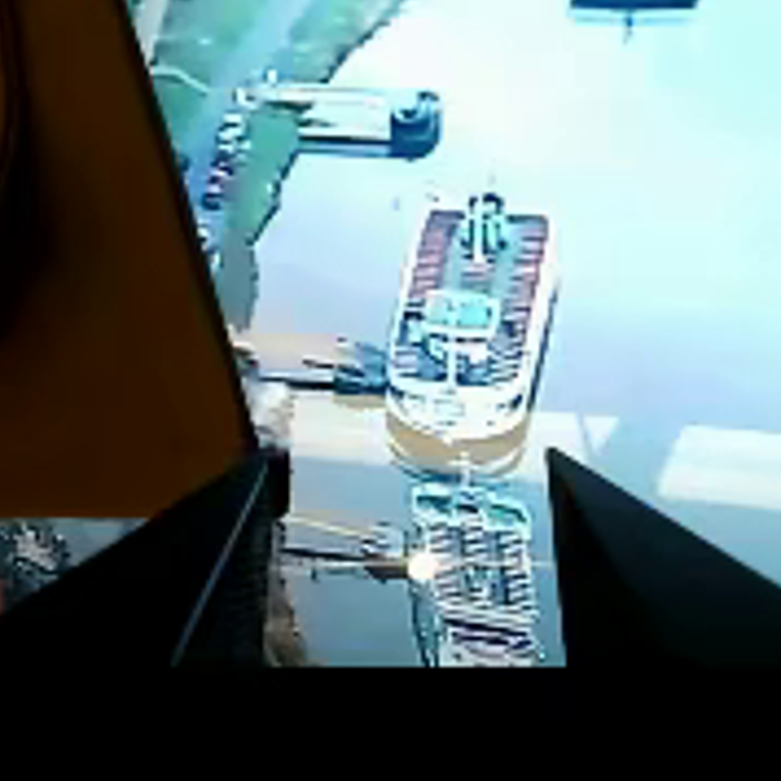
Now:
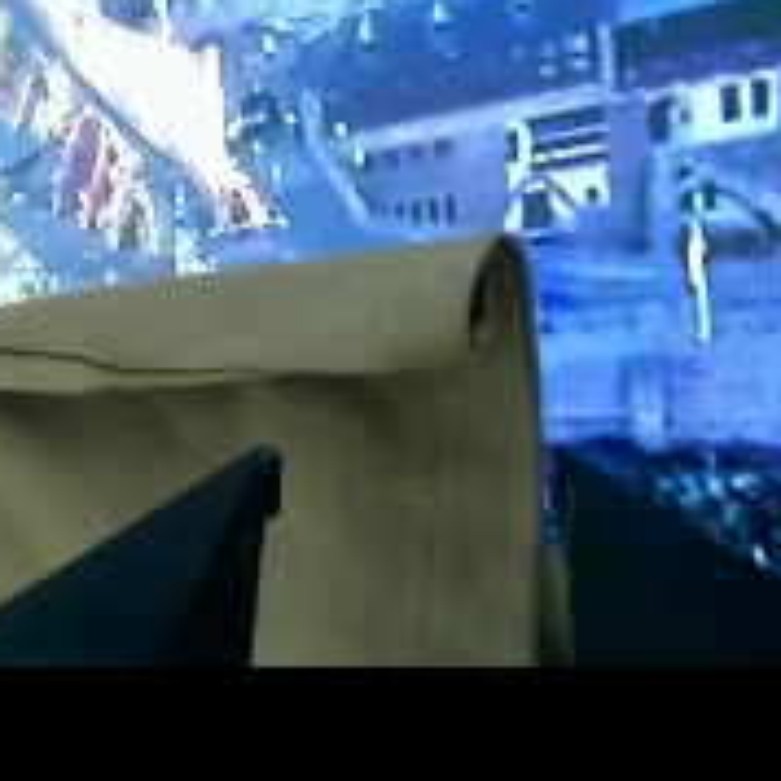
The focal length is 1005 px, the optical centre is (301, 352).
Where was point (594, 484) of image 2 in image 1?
on the gripper
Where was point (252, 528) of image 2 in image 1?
on the gripper
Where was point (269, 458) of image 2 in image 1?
on the gripper
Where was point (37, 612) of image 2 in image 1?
on the gripper
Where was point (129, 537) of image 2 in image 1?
on the gripper
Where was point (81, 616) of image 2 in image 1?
on the gripper
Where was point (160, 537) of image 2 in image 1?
on the gripper
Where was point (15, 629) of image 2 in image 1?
on the gripper
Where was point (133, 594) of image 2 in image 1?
on the gripper
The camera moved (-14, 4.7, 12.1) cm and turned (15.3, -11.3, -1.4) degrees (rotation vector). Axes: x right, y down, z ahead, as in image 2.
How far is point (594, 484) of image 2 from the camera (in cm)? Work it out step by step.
Match in image 1: it moves with the camera, so can't triangulate
Estimated depth ≈ 14.7 cm
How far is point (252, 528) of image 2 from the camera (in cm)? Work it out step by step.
Match in image 1: it moves with the camera, so can't triangulate
Estimated depth ≈ 14.7 cm
